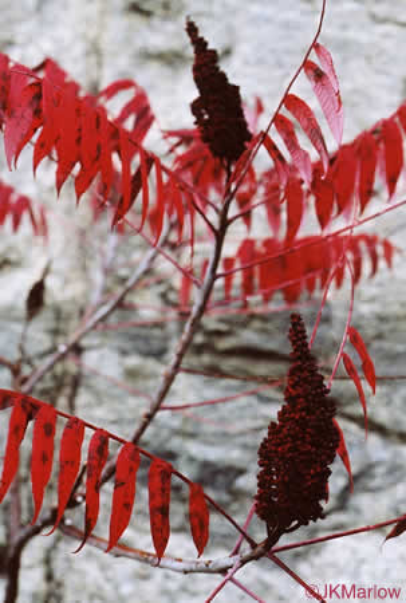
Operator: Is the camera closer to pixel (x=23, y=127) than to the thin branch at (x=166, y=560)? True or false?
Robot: true
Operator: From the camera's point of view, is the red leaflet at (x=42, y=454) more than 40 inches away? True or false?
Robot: false
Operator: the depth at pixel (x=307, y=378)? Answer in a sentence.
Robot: In this image, the depth of pixel (x=307, y=378) is roughly 24.7 inches.
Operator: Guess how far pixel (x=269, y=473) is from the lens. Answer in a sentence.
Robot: Relative to the camera, pixel (x=269, y=473) sits at a depth of 25.2 inches.
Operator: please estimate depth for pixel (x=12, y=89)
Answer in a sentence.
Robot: The depth of pixel (x=12, y=89) is 24.9 inches.
